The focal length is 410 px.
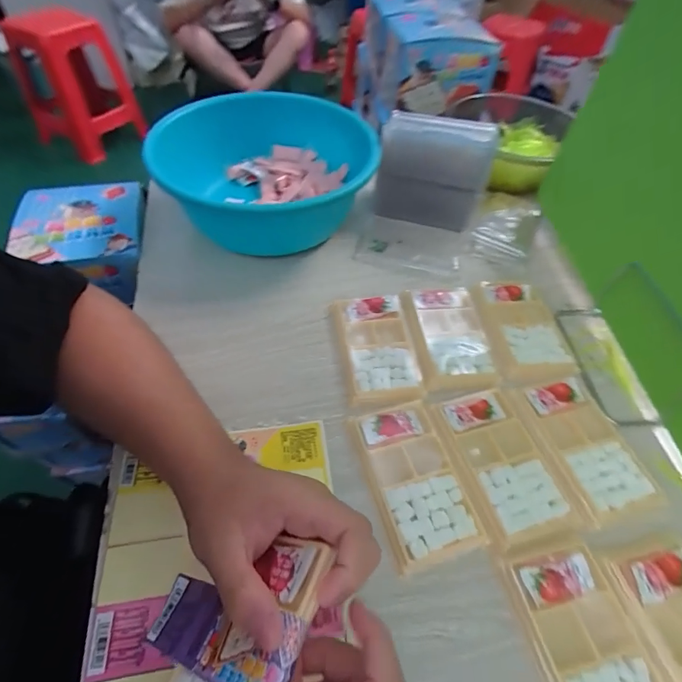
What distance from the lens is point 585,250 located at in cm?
90.9

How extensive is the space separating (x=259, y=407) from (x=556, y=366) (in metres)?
0.312

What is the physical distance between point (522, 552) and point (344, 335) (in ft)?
0.835

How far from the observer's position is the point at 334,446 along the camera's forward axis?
0.375m

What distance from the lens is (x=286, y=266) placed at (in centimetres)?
52.3

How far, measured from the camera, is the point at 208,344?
1.450 ft

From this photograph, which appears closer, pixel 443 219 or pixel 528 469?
pixel 528 469

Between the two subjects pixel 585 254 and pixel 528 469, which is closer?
pixel 528 469

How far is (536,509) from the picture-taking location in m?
0.342

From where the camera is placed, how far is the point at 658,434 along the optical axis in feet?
1.287

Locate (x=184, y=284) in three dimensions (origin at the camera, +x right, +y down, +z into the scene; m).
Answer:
(-0.188, -0.068, 0.489)

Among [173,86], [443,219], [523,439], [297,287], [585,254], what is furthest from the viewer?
[173,86]

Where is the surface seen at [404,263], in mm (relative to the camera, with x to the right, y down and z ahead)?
(81, -101, 526)

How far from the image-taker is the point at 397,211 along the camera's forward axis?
22.91 inches

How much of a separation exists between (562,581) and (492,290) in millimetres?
308

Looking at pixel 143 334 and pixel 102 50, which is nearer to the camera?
pixel 143 334

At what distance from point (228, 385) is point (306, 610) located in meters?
0.246

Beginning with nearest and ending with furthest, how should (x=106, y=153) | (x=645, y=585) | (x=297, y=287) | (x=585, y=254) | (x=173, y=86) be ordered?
(x=645, y=585)
(x=297, y=287)
(x=585, y=254)
(x=106, y=153)
(x=173, y=86)

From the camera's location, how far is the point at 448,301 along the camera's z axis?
1.593 ft

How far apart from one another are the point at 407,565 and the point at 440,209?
1.468ft

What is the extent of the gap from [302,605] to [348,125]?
1.828 feet

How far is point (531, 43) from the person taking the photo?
1740 mm

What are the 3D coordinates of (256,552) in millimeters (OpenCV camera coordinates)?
(-47, 117, 226)
